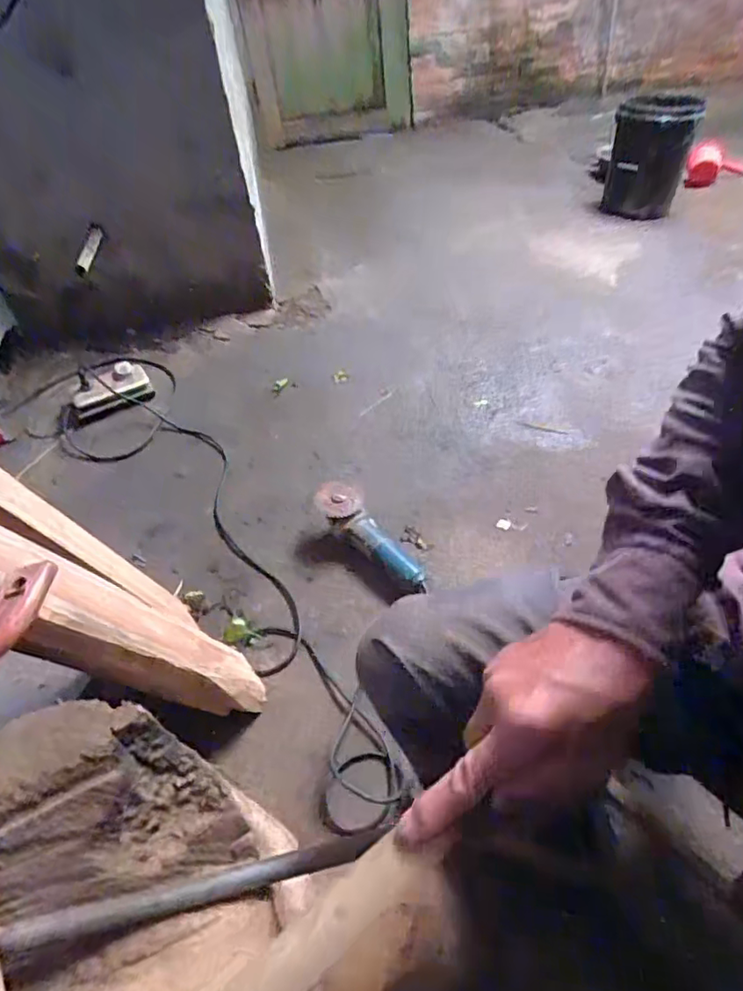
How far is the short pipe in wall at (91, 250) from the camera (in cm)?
140.7
